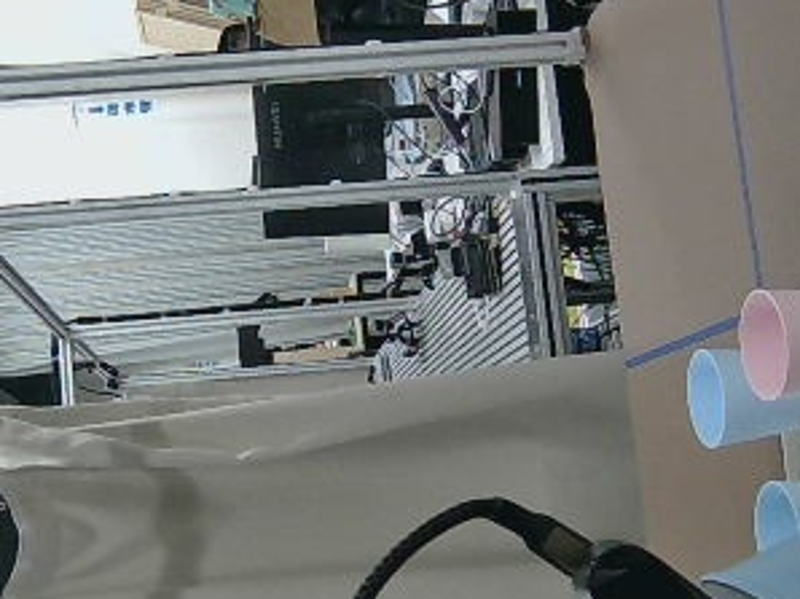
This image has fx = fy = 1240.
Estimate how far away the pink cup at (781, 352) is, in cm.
81.5
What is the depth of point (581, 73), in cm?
206.0
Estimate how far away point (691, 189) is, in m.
1.18
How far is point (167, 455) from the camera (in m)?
1.96
